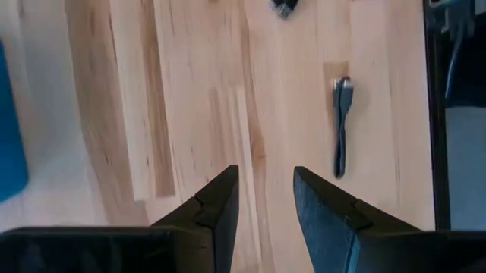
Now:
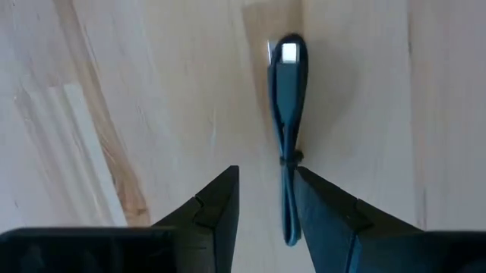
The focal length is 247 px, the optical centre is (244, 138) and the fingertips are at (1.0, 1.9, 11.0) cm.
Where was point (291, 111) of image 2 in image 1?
[346, 109]
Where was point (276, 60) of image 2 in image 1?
[341, 86]
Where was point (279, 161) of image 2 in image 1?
[335, 133]
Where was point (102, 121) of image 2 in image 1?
[251, 108]
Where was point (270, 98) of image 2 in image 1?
[337, 103]
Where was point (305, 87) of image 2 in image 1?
[351, 100]
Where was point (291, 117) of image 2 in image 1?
[345, 111]
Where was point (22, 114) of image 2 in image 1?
[210, 100]
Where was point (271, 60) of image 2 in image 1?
[336, 87]
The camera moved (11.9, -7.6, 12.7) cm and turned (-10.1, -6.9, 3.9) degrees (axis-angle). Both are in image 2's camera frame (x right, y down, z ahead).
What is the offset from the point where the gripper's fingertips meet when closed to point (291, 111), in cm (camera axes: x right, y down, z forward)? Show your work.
Match in image 1: (346, 109)
Lens distortion: small
With the camera's turn undone = (346, 109) rotated by (10.1, 6.9, -3.9) degrees = (384, 51)
Disparity in x = 384 - 291 = 93 px
Pixels from centre = 384 - 244 = 140 px
Depth = (focal length * move right - pixels from centre * move ahead) / disparity = (247 * 11.9 - 140 * 12.7) / 93 = (2939.3 - 1778) / 93 = 1161.3 / 93 = 12.5 cm
Right of the camera = (x - centre x) * depth / focal length = (291 - 244) * 12.5 / 247 = 2.4 cm
Down from the camera = (y - centre y) * depth / focal length = (111 - 138) * 12.5 / 247 = -1.4 cm
Offset = (right, down, depth) - fingertips = (2.4, -1.4, 12.5) - (1.0, 1.9, 11.0) = (1.4, -3.3, 1.5) cm
Is that point where the fingertips would close? no
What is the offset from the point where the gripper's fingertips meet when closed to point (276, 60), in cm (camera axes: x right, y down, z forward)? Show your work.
Match in image 1: (341, 86)
Lens distortion: small
With the camera's turn undone = (341, 86) rotated by (10.1, 6.9, -3.9) degrees = (379, 25)
Disparity in x = 379 - 276 = 103 px
Pixels from centre = 379 - 244 = 135 px
Depth = (focal length * move right - pixels from centre * move ahead) / disparity = (247 * 11.9 - 135 * 12.7) / 103 = (2939.3 - 1714.5) / 103 = 1224.8 / 103 = 11.9 cm
Right of the camera = (x - centre x) * depth / focal length = (276 - 244) * 11.9 / 247 = 1.5 cm
Down from the camera = (y - centre y) * depth / focal length = (60 - 138) * 11.9 / 247 = -3.8 cm
Offset = (right, down, depth) - fingertips = (1.5, -3.8, 11.9) - (1.0, 1.9, 11.0) = (0.5, -5.7, 0.9) cm
Is that point where the fingertips would close? no
